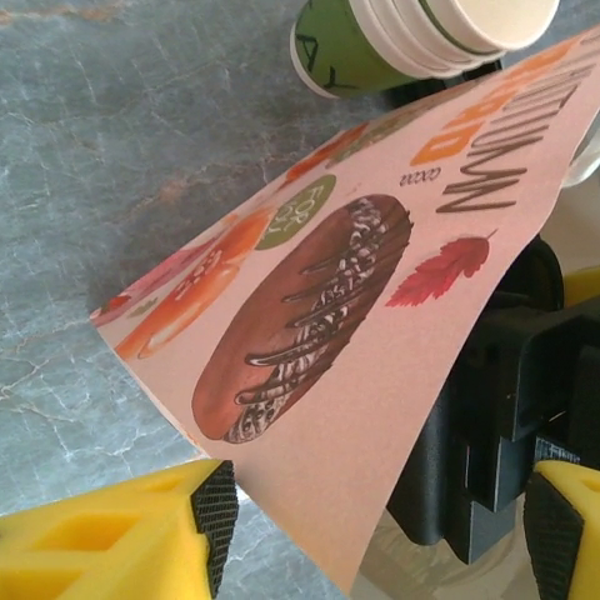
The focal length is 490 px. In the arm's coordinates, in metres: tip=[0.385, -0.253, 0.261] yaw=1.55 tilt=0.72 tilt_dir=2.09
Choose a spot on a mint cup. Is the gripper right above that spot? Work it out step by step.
Mint cup: at (336, 61)
Spot straight below the gripper: (133, 328)
Error right in the picture: about 0.109 m
Error up in the picture: about 0.155 m
Picture right, in the arm's axes = (cos(yaw), sin(yaw)) = (cos(1.55), sin(1.55)) = (0.021, 1.000)
Picture up, in the arm's axes = (-sin(yaw), cos(yaw)) = (-1.000, 0.021)
Move = error right * picture right + error up * picture up = 0.109 * (0.021, 1.000) + 0.155 * (-1.000, 0.021) = (-0.153, 0.112) m
Target = tip + move = (0.385, -0.253) + (-0.153, 0.112) = (0.232, -0.141) m
Distance to move = sqrt((-0.153)^2 + 0.112^2) = 0.190 m
Lined up (within 0.02 m)? 0.190 >= 0.02, so no
